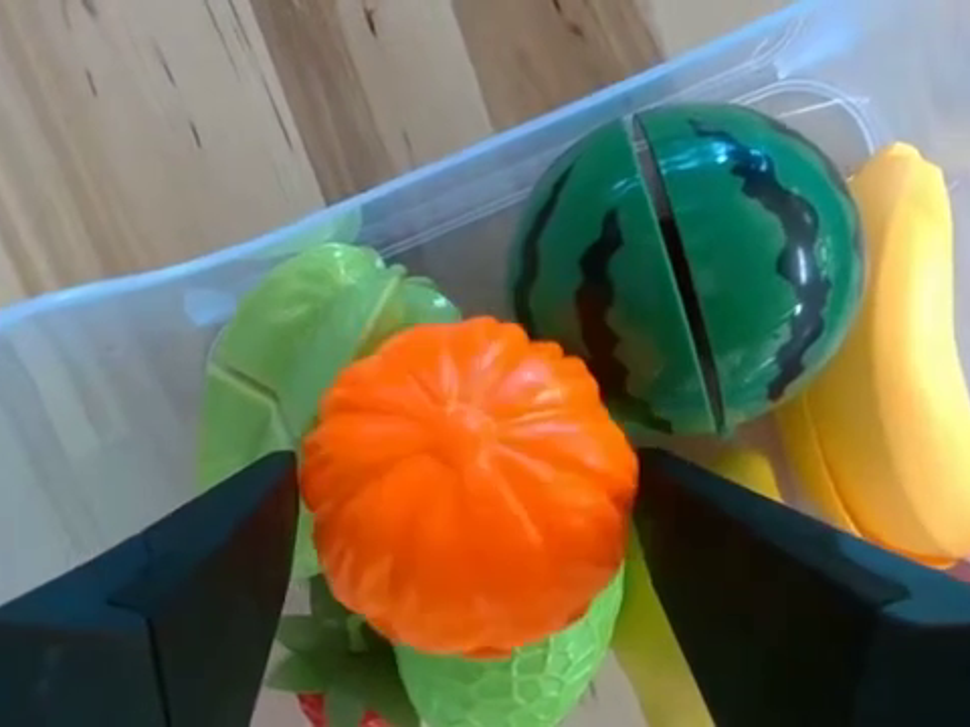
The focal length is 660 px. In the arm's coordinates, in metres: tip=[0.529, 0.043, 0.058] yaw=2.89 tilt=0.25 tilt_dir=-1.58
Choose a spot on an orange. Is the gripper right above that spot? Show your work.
Orange: pixel (469, 495)
Where the gripper would land: (468, 477)
Error right in the image ≈ 0.000 m
Error up in the image ≈ 0.004 m
Image right, in the arm's axes = (cos(yaw), sin(yaw)) = (cos(2.89), sin(2.89)) = (-0.969, 0.249)
Image up, in the arm's axes = (-sin(yaw), cos(yaw)) = (-0.249, -0.969)
Move = error right × image right + error up × image up = 0.000 × (-0.969, 0.249) + 0.004 × (-0.249, -0.969) = (-0.001, -0.004) m
Target = tip + move = (0.529, 0.043) + (-0.001, -0.004) = (0.528, 0.039) m
Length of the move = √((-0.001)² + (-0.004)²) = 0.004 m
Lined up (within 0.02 m)? 0.004 < 0.02, so yes
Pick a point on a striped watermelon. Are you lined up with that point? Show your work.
Striped watermelon: pixel (694, 243)
Where the gripper would land: (468, 477)
Error right in the image ≈ 0.035 m
Error up in the image ≈ 0.039 m
Image right, in the arm's axes = (cos(yaw), sin(yaw)) = (cos(2.89), sin(2.89)) = (-0.969, 0.249)
Image up, in the arm's axes = (-sin(yaw), cos(yaw)) = (-0.249, -0.969)
Move = error right × image right + error up × image up = 0.035 × (-0.969, 0.249) + 0.039 × (-0.249, -0.969) = (-0.044, -0.029) m
Target = tip + move = (0.529, 0.043) + (-0.044, -0.029) = (0.485, 0.014) m
Length of the move = √((-0.044)² + (-0.029)²) = 0.053 m
Lined up (within 0.02 m)? 0.053 ≥ 0.02, so no
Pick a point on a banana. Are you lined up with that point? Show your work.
Banana: pixel (894, 364)
Where the gripper would land: (468, 477)
Error right in the image ≈ 0.086 m
Error up in the image ≈ 0.017 m
Image right, in the arm's axes = (cos(yaw), sin(yaw)) = (cos(2.89), sin(2.89)) = (-0.969, 0.249)
Image up, in the arm's axes = (-sin(yaw), cos(yaw)) = (-0.249, -0.969)
Move = error right × image right + error up × image up = 0.086 × (-0.969, 0.249) + 0.017 × (-0.249, -0.969) = (-0.088, 0.005) m
Target = tip + move = (0.529, 0.043) + (-0.088, 0.005) = (0.441, 0.048) m
Length of the move = √((-0.088)² + 0.005²) = 0.088 m
Lined up (within 0.02 m)? 0.088 ≥ 0.02, so no
